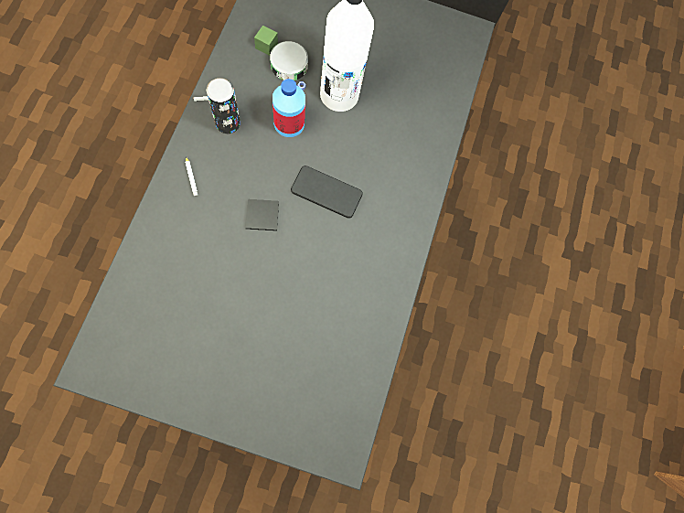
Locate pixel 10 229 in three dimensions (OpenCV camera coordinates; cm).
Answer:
(-115.3, -9.6, 181.0)

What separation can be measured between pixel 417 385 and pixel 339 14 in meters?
1.262

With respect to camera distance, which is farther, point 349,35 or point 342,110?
point 342,110

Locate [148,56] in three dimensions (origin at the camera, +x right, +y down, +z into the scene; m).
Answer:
(-0.757, -0.784, 2.038)

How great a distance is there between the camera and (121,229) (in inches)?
72.65

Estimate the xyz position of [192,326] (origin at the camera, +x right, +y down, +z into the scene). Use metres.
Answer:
(-0.291, 0.137, 1.015)

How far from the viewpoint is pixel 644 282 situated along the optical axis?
1.975 meters

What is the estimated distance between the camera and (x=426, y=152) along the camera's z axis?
1.163 meters

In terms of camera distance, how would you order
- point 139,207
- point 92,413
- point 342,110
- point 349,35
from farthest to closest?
1. point 92,413
2. point 342,110
3. point 139,207
4. point 349,35

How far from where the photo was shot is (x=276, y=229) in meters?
1.077

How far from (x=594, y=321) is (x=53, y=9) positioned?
240.0 cm

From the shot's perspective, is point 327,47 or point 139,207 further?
point 139,207

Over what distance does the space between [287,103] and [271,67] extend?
0.193 meters

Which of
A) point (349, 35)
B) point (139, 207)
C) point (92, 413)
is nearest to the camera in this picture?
point (349, 35)

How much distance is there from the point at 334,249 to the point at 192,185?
0.323m

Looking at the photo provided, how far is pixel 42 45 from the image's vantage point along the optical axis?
6.589 ft

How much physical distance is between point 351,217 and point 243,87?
0.385 m

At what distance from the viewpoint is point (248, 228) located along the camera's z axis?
1.072 m

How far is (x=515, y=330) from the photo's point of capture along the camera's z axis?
73.96 inches

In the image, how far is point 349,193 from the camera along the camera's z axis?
1111 mm

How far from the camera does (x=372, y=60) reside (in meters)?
1.213

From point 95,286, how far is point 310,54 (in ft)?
3.679
